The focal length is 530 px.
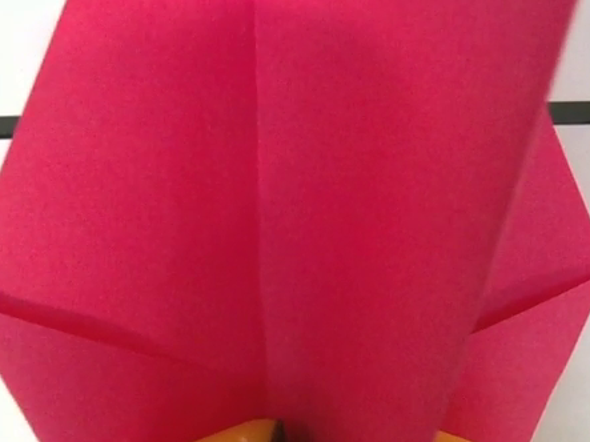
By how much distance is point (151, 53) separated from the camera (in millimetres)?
83

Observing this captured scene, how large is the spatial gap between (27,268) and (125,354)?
0.02 m

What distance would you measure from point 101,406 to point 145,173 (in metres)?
0.04

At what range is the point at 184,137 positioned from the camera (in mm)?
85

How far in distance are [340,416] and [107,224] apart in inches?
1.84

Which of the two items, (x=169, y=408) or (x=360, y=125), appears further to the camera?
(x=169, y=408)

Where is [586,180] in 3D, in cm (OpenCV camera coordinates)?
(5.1, -0.7, 9.0)

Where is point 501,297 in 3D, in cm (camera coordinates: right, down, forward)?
(3.5, 1.3, 8.9)

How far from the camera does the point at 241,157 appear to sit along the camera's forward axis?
86mm

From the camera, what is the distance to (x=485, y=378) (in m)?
0.09

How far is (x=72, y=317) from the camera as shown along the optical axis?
86mm

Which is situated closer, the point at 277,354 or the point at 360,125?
the point at 360,125

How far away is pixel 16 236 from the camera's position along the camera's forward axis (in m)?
0.09

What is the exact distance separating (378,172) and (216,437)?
0.157 ft

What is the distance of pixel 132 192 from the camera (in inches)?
3.33

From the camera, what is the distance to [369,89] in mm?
63

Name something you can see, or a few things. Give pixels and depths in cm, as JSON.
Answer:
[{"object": "paper plane", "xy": [325, 192], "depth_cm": 7.2}]
